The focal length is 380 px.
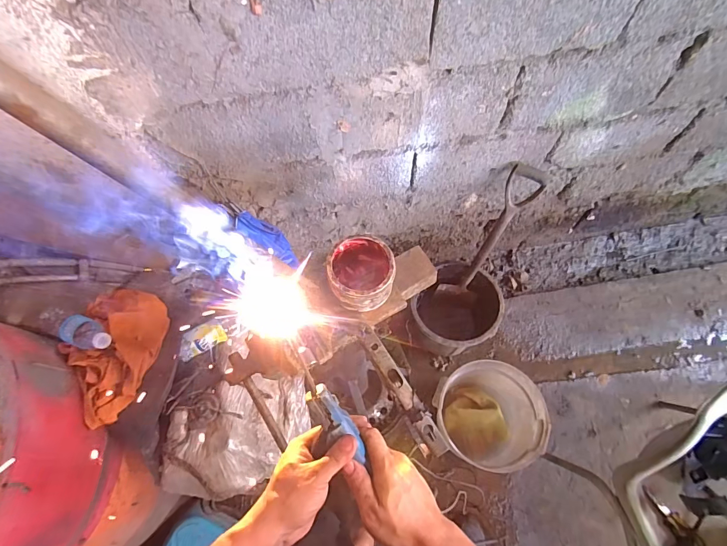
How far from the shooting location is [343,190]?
115.0 centimetres

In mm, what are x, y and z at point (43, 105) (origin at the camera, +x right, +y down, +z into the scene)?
(-507, -266, 606)

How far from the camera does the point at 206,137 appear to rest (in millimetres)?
883

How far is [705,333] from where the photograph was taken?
1.543m

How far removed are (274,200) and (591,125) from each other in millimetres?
926

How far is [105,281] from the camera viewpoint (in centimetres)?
97.4

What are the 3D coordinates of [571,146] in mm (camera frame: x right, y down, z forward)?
(615, -374, 1133)

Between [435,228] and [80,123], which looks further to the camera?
[435,228]

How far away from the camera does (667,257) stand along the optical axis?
1.738 meters

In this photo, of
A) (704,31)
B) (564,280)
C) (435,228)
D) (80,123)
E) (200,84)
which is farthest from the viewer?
(564,280)

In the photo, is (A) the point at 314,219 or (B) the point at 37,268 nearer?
(B) the point at 37,268

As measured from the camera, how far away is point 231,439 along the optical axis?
86.1 centimetres

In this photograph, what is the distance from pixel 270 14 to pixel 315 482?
2.343 ft

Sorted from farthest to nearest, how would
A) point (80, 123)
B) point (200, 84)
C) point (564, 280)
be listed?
point (564, 280), point (200, 84), point (80, 123)

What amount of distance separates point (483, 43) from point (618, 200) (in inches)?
42.44

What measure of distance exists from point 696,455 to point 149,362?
1.353 metres

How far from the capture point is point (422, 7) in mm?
685

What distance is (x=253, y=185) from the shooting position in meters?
1.062

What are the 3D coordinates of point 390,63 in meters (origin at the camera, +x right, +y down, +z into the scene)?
(0.055, -0.425, 0.779)

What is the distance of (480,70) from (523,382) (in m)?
0.912

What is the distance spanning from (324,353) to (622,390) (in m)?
1.398

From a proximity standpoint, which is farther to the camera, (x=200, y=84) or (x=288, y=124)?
(x=288, y=124)

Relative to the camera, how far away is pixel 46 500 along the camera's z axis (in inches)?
27.35
